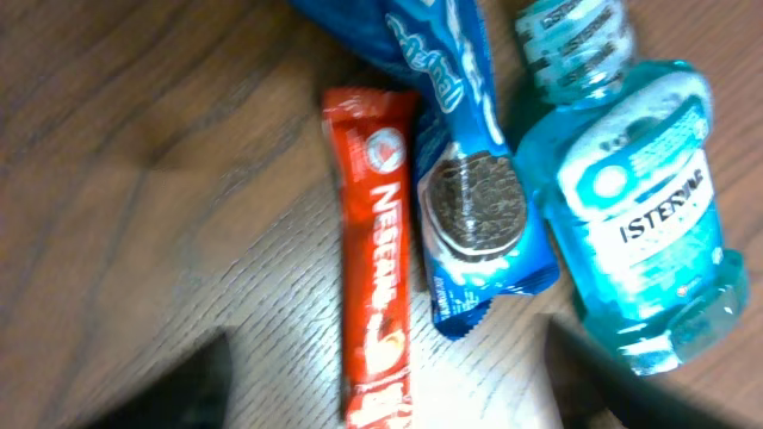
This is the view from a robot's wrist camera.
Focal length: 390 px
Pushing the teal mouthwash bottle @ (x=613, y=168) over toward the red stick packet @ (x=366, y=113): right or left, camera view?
left
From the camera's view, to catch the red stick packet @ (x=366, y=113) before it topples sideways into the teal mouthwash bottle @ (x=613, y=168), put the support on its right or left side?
right
